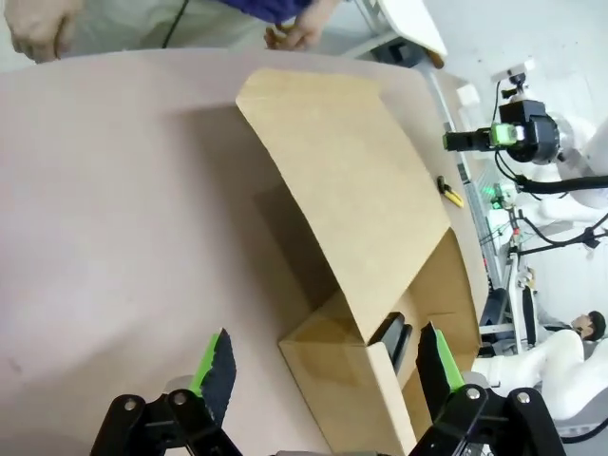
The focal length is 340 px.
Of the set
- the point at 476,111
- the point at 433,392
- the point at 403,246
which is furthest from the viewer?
the point at 476,111

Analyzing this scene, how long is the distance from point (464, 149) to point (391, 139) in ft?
0.531

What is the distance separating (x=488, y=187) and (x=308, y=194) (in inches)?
76.81

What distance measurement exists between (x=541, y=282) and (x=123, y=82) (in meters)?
3.671

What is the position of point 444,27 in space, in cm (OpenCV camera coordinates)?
(122.1, -181.5, 246.6)

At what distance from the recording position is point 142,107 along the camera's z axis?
8.61 inches

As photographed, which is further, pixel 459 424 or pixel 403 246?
pixel 403 246

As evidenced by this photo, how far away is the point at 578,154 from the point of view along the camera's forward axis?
40.8cm

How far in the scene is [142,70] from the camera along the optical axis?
221 mm

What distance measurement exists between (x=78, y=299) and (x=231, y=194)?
5.63 inches

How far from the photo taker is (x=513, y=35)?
2.169 meters

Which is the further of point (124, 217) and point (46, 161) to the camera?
point (124, 217)

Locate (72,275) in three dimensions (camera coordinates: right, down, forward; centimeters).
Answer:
(-13.6, 2.4, 16.7)

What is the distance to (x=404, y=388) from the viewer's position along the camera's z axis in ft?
1.340

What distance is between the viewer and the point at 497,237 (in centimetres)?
157.6

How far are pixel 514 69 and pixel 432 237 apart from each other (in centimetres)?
30.7

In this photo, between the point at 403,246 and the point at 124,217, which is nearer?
the point at 124,217

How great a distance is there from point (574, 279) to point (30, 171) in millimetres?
3766

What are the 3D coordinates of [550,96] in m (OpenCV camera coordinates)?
(2.073, -1.159, 2.209)

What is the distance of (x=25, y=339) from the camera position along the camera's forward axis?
0.137m

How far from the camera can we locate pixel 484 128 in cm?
42.6

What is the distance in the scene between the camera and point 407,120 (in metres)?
0.585

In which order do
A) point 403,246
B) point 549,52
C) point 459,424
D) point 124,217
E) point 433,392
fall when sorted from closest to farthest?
point 459,424, point 433,392, point 124,217, point 403,246, point 549,52
